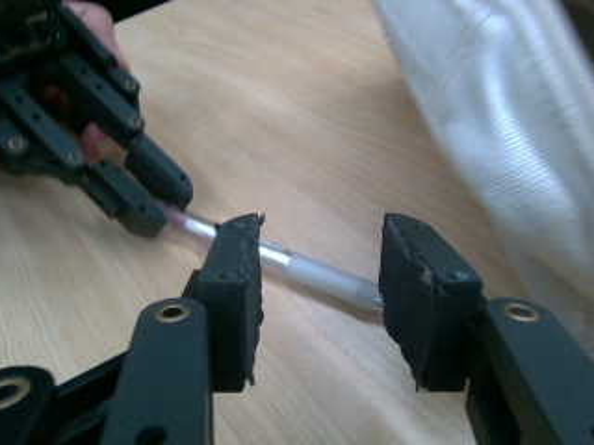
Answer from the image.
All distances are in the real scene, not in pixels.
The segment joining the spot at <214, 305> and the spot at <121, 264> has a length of 13.9 centimetres.
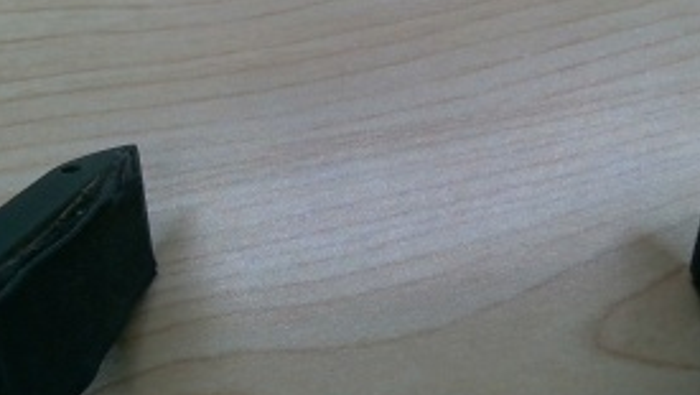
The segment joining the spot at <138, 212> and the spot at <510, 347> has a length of 6.1 centimetres.
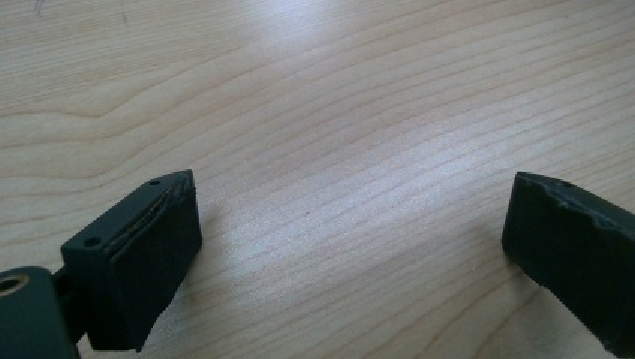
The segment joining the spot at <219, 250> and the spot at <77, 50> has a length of 10.5 centimetres.
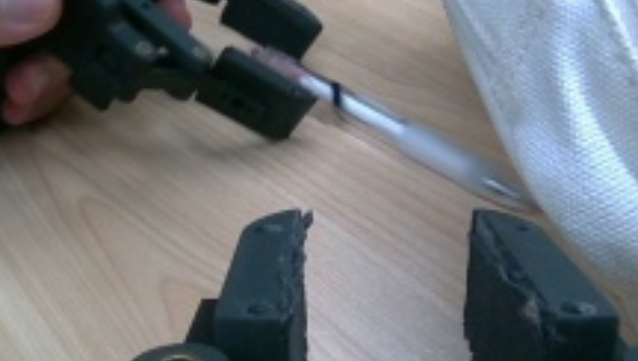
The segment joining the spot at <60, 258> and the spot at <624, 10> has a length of 19.5 centimetres.
